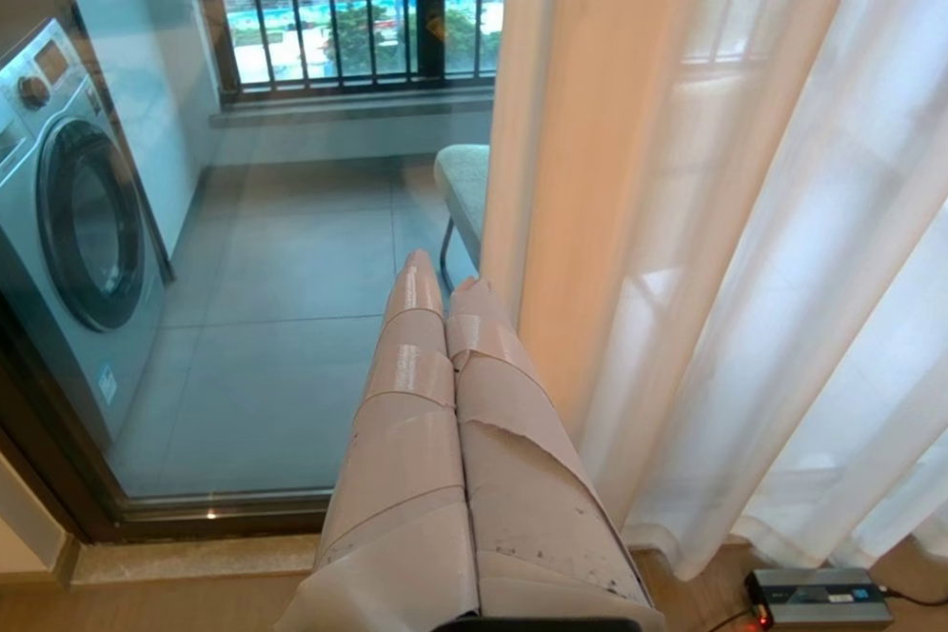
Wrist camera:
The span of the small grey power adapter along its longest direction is 24 centimeters.
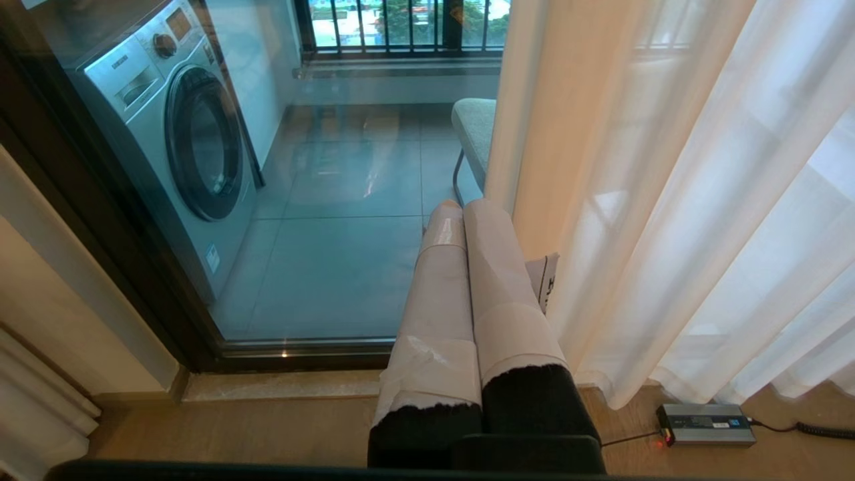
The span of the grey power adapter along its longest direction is 24 centimeters.
